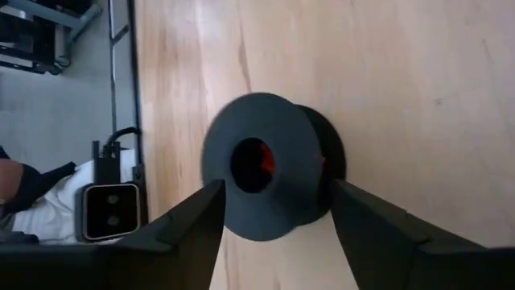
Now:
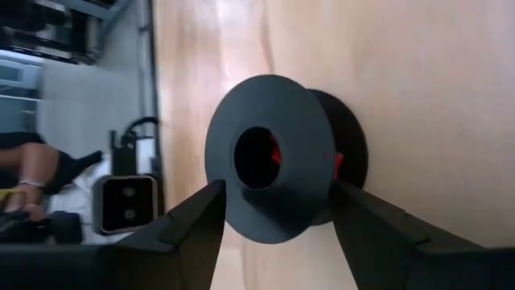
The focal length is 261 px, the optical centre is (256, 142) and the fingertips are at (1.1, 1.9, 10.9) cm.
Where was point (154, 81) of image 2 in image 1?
[135, 93]
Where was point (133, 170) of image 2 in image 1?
[117, 178]
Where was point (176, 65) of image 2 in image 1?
[158, 78]
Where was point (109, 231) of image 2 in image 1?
[93, 238]
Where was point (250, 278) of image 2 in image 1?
[233, 278]
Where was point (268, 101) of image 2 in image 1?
[261, 115]
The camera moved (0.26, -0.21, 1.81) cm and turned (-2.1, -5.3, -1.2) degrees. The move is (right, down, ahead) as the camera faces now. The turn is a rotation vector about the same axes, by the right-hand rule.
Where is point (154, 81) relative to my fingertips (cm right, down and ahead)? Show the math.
In image 1: (135, 93)
Lens distortion: small, but the point shifts too little to triangulate reliably
Estimated depth ≈ 25.6 cm
Right of the camera = (x − centre x) × depth / focal length = (154 − 256) × 25.6 / 261 = -10.0 cm
Down from the camera = (y − centre y) × depth / focal length = (81 − 142) × 25.6 / 261 = -6.0 cm
Offset = (right, down, depth) − fingertips = (-10.0, -6.0, 25.6) − (1.1, 1.9, 10.9) = (-11.1, -7.9, 14.7) cm
Is that point where the fingertips would close? no
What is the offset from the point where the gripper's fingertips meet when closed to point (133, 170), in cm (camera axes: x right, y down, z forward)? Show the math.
In image 1: (117, 178)
Lens distortion: small, but the point shifts too little to triangulate reliably
Estimated depth ≈ 22.6 cm
Right of the camera = (x − centre x) × depth / focal length = (133 − 256) × 22.6 / 261 = -10.7 cm
Down from the camera = (y − centre y) × depth / focal length = (170 − 142) × 22.6 / 261 = 2.4 cm
Offset = (right, down, depth) − fingertips = (-10.7, 2.4, 22.6) − (1.1, 1.9, 10.9) = (-11.8, 0.5, 11.7) cm
Is that point where the fingertips would close? no
